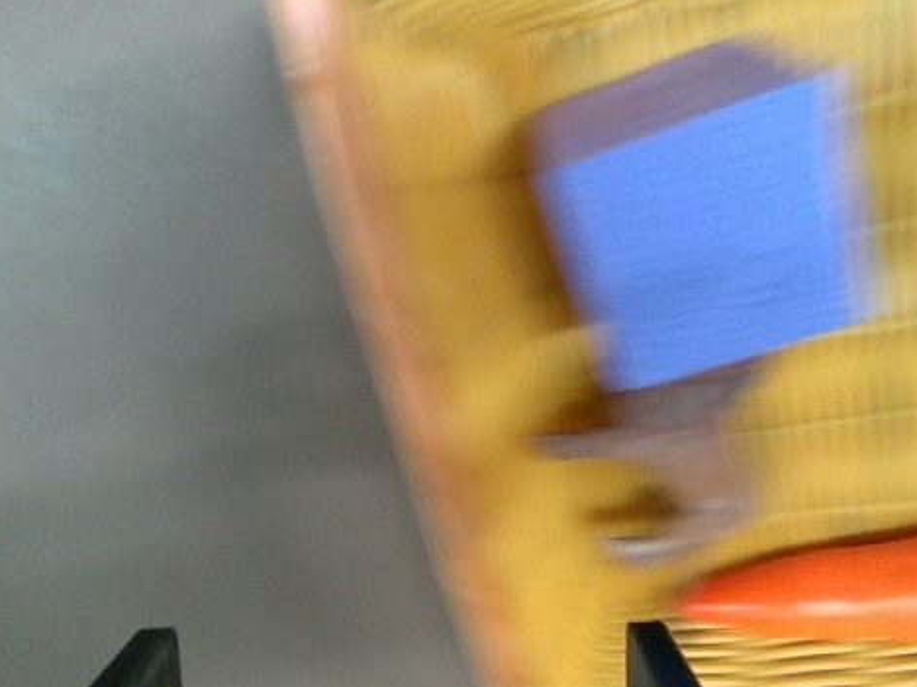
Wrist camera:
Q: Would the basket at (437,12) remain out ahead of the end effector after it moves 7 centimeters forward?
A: No.
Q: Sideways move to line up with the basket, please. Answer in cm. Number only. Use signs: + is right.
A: 0.7
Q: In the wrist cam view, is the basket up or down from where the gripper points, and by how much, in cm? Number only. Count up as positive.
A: 13.9
